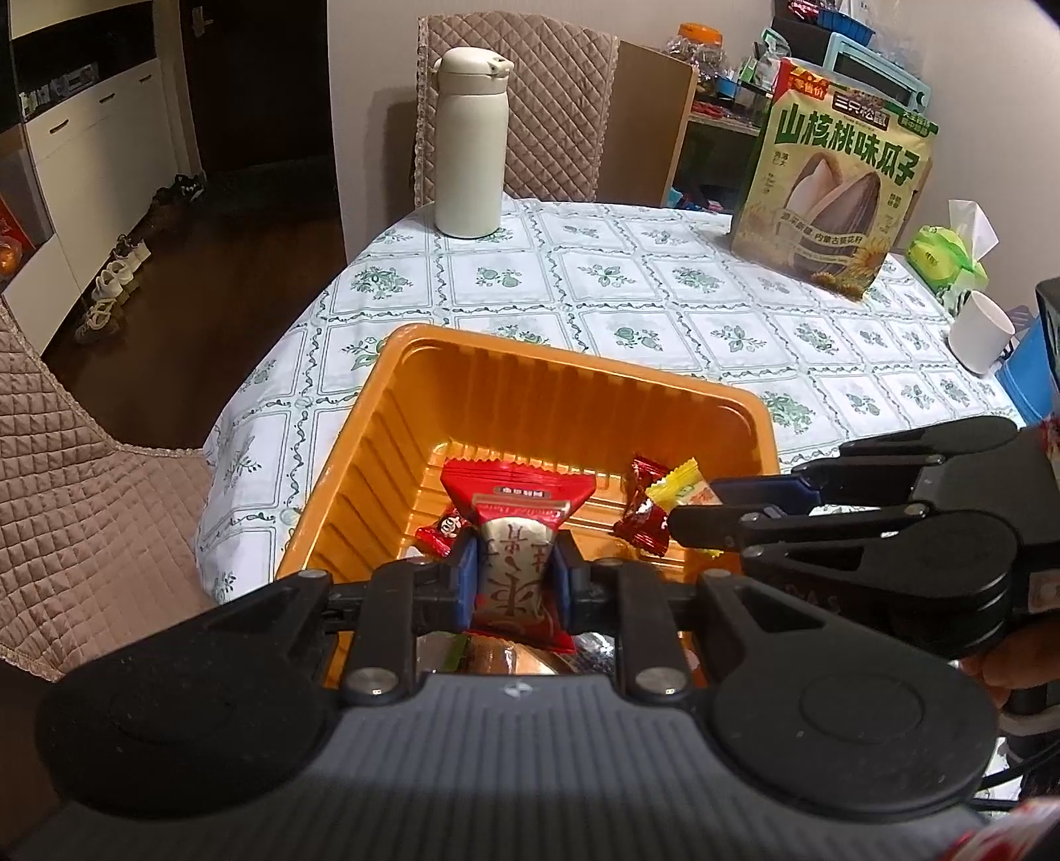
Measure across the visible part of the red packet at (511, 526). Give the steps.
Real size ≈ 5.5 cm
Endpoints: (497, 633), (520, 465)
Apparent size = sqrt((520 - 497)^2 + (633 - 465)^2) = 170 px
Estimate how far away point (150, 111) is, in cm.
159.8
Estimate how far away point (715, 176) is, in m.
1.194
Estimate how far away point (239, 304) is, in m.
1.517
